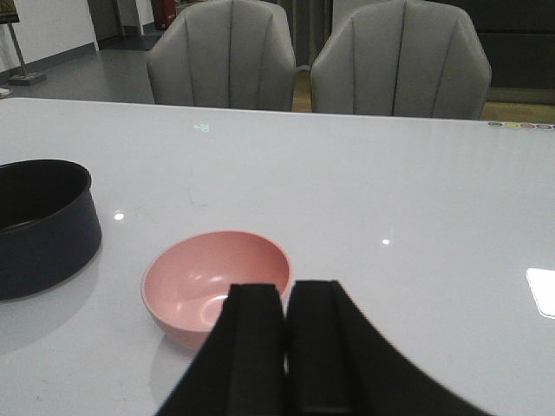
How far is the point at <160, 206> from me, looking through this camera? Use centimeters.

59.8 centimeters

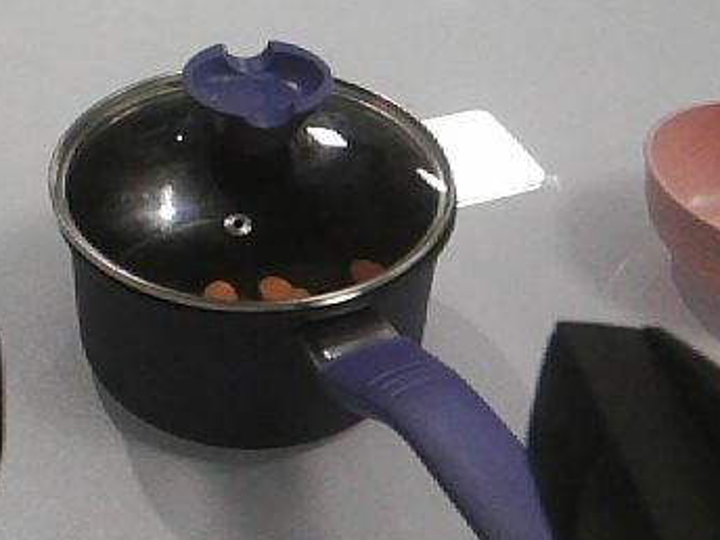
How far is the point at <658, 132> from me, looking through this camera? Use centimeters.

53.1 centimeters

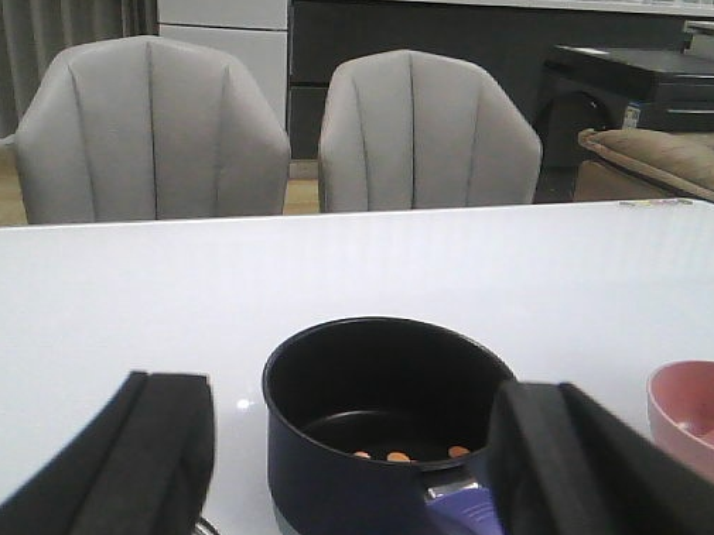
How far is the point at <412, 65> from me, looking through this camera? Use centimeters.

144.8 centimeters

